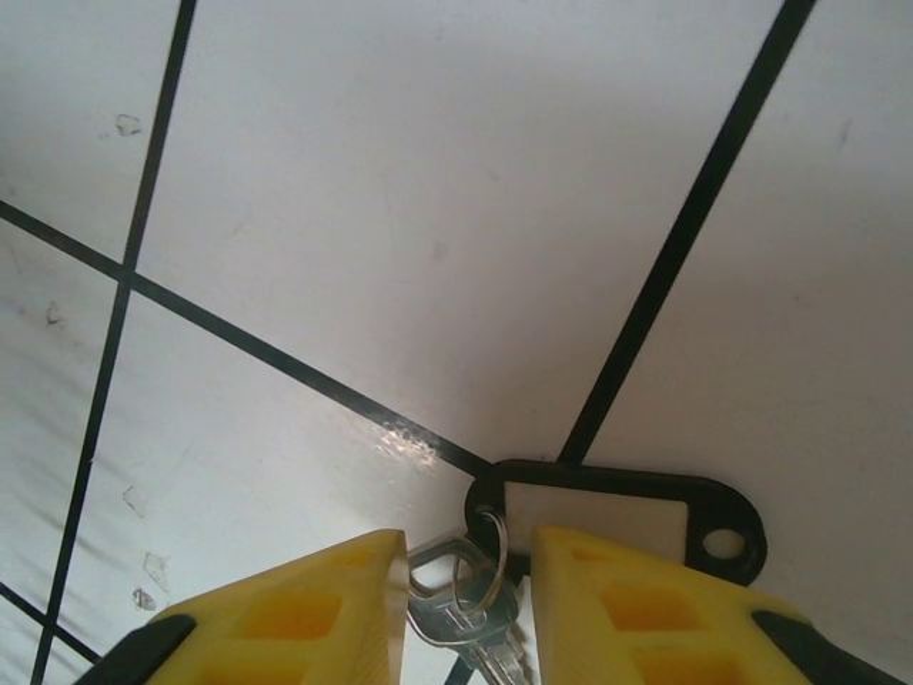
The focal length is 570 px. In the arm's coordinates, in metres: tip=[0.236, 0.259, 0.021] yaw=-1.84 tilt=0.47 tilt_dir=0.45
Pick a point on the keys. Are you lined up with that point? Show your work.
Keys: pixel (475, 611)
Spot straight below the gripper: (485, 531)
Offset right in the picture ≈ -0.002 m
Offset up in the picture ≈ -0.017 m
Picture right, in the arm's axes = (cos(yaw), sin(yaw)) = (cos(-1.84), sin(-1.84)) = (-0.266, -0.964)
Picture up, in the arm's axes = (-sin(yaw), cos(yaw)) = (0.964, -0.266)
Move = offset right × picture right + offset up × picture up = -0.002 × (-0.266, -0.964) + (-0.017) × (0.964, -0.266) = (-0.016, 0.006) m
Goal = tip + move = (0.236, 0.259) + (-0.016, 0.006) = (0.220, 0.265) m
Distance to move = √((-0.016)² + 0.006²) = 0.017 m
Lined up (within 0.02 m)? 0.017 < 0.02, so yes
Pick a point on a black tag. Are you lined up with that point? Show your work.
Black tag: pixel (628, 520)
Spot straight below the gripper: (485, 531)
Offset right in the picture ≈ 0.025 m
Offset up in the picture ≈ 0.005 m
Picture right, in the arm's axes = (cos(yaw), sin(yaw)) = (cos(-1.84), sin(-1.84)) = (-0.266, -0.964)
Picture up, in the arm's axes = (-sin(yaw), cos(yaw)) = (0.964, -0.266)
Move = offset right × picture right + offset up × picture up = 0.025 × (-0.266, -0.964) + 0.005 × (0.964, -0.266) = (-0.002, -0.025) m
Goal = tip + move = (0.236, 0.259) + (-0.002, -0.025) = (0.234, 0.234) m
Distance to move = √((-0.002)² + (-0.025)²) = 0.025 m
Lined up (within 0.02 m)? 0.025 ≥ 0.02, so no
